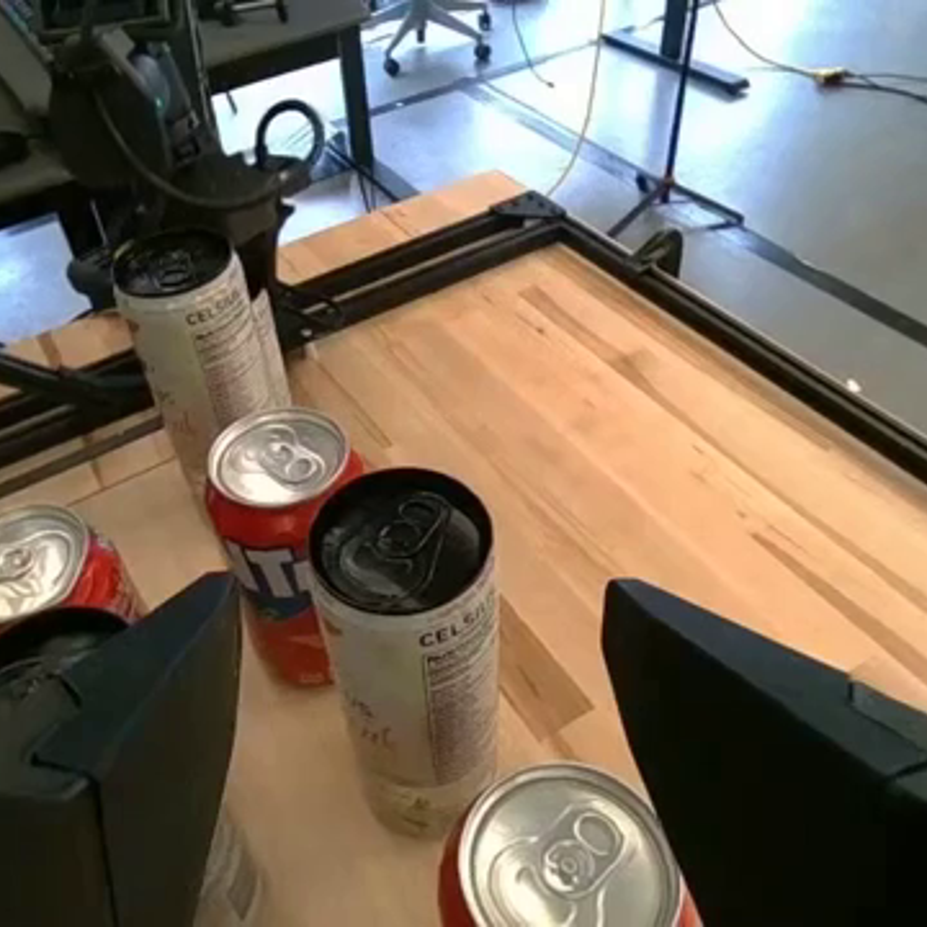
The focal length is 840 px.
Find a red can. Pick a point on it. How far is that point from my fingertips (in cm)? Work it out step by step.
Where the fingertips would meet: at (446, 605), depth ≈ 10.9 cm
Red can: at (284, 459), depth ≈ 32.2 cm
Ahead = object depth - fingertip depth = 32.2 - 10.9 = 21.3 cm
Right of the fingertips ≈ -4.2 cm
Down from the fingertips ≈ -2.0 cm
Distance = sqrt(ahead^2 + right^2 + down^2) = sqrt(21.3^2 + (-4.2)^2 + (-2.0)^2) = 21.8 cm
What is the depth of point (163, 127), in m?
0.452
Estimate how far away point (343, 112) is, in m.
3.121
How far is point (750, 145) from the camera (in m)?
2.872
